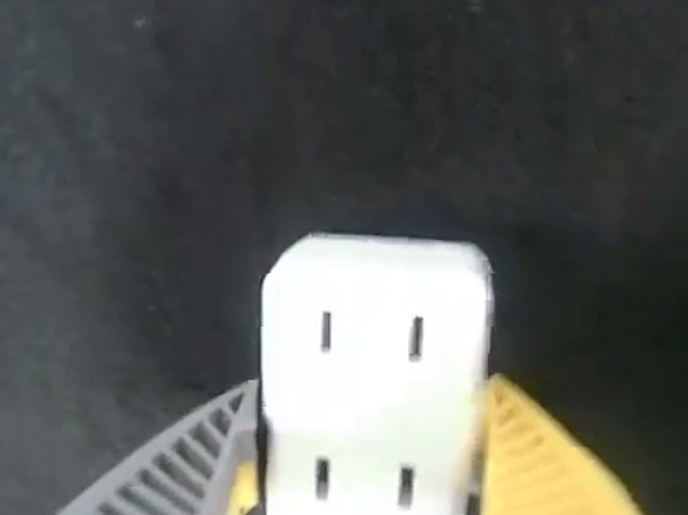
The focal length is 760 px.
**Question:** Give me the range from the camera to the spot at pixel (602, 190). (Unit: meters) A rough figure will do.
**Answer:** 0.11

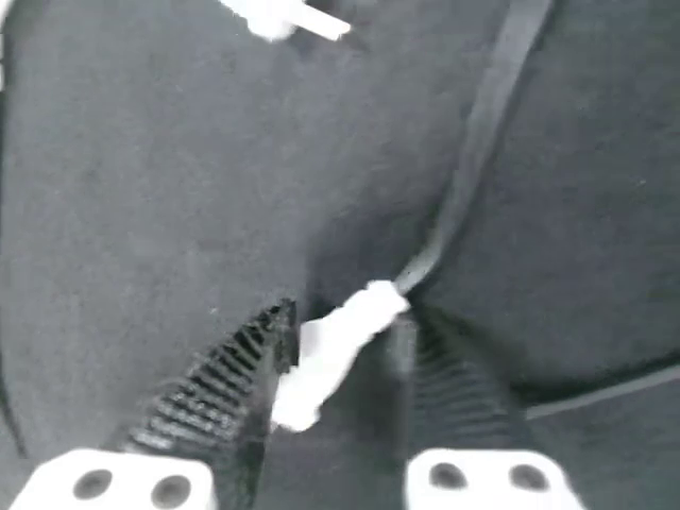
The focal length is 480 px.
**Question:** Give me the range from the camera to the spot at pixel (349, 439). (Unit: meters) A rough figure will do.
**Answer:** 0.14

